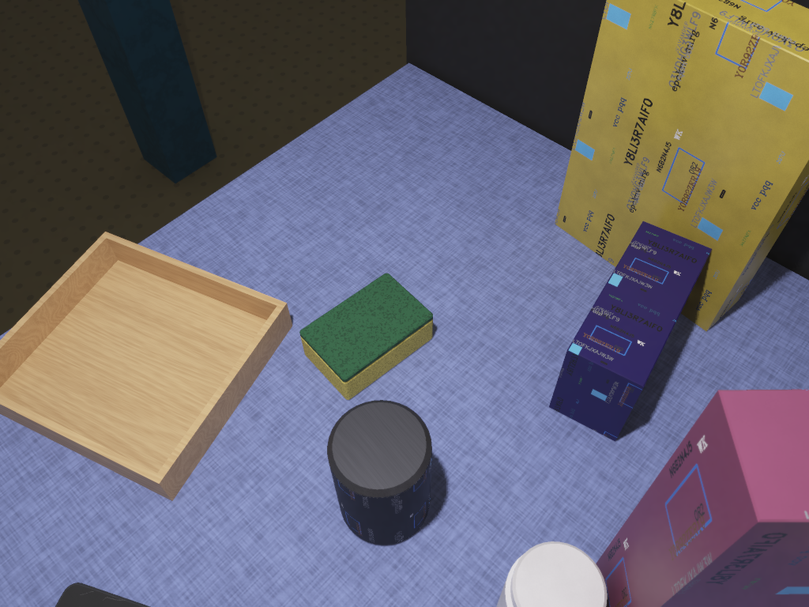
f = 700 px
Of the two, the sponge near column 366, row 335 and the can near column 381, row 470, the one nearest the camera is the can.
Of the tray near column 137, row 360 and the box near column 627, row 329, the one nearer the lens is the box.
The scene depth at pixel column 649, row 354 is 546 mm.
Pixel column 558, row 252 lies at roughly 736 mm from the camera.
The can near column 381, row 470 and pixel column 189, row 352 sit about 274 mm from each other.
Measured from the camera, pixel column 521, row 258 is 732 mm away.
